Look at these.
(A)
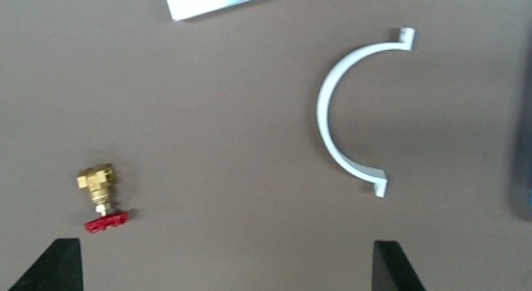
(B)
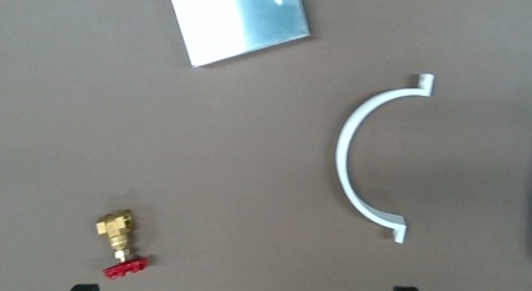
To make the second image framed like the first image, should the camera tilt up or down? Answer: down
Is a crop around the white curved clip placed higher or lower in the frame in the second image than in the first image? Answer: lower
